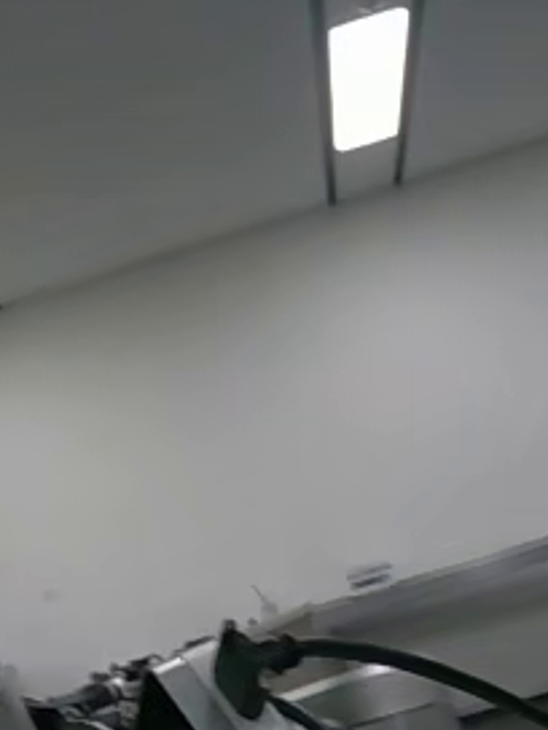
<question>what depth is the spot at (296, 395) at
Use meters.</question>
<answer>About 5.55 metres.</answer>
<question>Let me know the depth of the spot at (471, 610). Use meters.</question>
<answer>Roughly 5.19 metres from the viewpoint.</answer>
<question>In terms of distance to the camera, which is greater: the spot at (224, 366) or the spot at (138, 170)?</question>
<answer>The spot at (224, 366).</answer>
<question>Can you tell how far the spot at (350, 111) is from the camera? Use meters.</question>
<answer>I'd say 4.74 metres.</answer>
